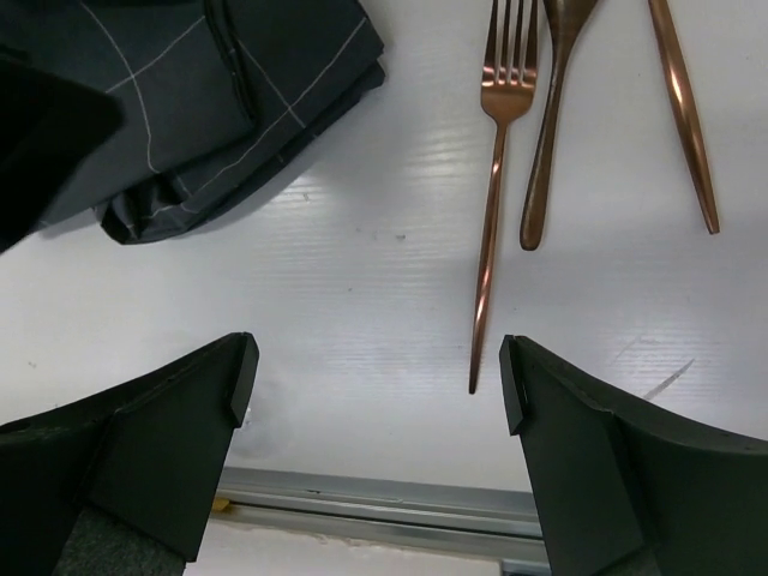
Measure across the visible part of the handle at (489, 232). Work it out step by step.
Physical size ≈ 15.5 cm
Edges: (472, 394), (501, 125)
Size in pixels = √((501 - 472)² + (394 - 125)²) = 271 px
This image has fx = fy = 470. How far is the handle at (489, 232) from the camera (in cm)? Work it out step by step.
Depth = focal length · physical size / size in pixels = 470 · 15.5 / 271 = 26.9 cm
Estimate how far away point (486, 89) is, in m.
0.24
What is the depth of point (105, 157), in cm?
29.7
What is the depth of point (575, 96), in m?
0.23
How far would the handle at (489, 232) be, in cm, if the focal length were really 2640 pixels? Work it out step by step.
Depth = focal length · physical size / size in pixels = 2640 · 15.5 / 271 = 151.0 cm
